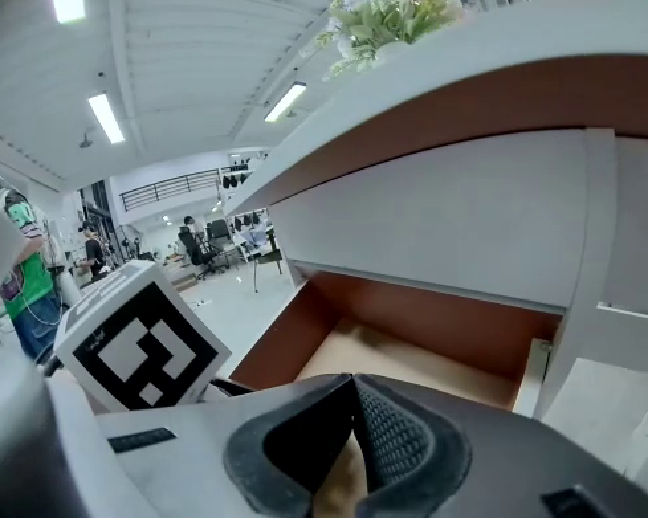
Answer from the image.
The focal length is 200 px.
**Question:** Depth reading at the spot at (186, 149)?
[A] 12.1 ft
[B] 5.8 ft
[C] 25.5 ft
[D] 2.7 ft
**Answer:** [A]

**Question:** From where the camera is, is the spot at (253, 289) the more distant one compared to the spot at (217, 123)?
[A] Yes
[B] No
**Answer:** [B]

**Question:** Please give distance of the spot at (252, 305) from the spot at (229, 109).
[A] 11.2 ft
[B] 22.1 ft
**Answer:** [A]

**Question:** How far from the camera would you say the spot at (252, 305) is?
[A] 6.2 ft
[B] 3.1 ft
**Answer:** [A]

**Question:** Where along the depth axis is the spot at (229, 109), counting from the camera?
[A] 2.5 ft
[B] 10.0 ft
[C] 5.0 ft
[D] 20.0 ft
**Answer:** [B]

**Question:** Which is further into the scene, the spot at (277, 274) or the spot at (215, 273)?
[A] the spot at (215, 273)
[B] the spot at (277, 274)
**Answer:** [A]

